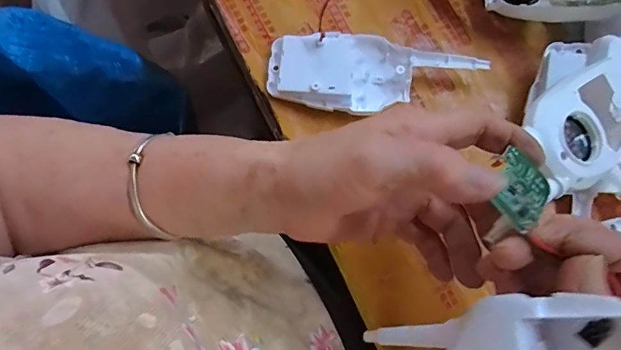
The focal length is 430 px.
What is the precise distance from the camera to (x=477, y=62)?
13.10 inches

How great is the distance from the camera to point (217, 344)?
0.25 metres

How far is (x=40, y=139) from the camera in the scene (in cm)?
26.6

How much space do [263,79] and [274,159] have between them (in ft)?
0.48

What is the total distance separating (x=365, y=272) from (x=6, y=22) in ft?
1.58

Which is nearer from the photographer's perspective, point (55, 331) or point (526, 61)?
point (55, 331)

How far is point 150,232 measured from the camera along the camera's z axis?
0.26 meters

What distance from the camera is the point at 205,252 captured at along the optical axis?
0.29 metres

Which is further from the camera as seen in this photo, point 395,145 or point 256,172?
point 256,172

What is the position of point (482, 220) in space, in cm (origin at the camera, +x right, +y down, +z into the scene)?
(9.4, 2.5, 23.8)

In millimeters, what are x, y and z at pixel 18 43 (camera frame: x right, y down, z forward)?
(-332, -149, 494)

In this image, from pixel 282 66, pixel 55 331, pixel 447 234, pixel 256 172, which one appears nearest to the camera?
pixel 55 331

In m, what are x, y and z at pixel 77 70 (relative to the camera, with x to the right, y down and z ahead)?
(-0.275, -0.123, 0.512)

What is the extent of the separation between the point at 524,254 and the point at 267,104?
0.22m

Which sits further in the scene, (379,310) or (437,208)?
(379,310)

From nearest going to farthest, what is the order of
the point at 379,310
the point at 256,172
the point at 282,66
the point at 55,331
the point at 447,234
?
the point at 55,331 → the point at 256,172 → the point at 447,234 → the point at 379,310 → the point at 282,66

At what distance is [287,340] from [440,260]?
115 millimetres

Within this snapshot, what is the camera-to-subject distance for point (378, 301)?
30.7 cm

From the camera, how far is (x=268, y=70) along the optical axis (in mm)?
345

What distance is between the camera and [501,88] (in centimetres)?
35.6

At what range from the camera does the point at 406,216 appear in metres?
0.25

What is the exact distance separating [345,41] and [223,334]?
0.749 feet

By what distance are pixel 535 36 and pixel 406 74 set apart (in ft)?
0.40
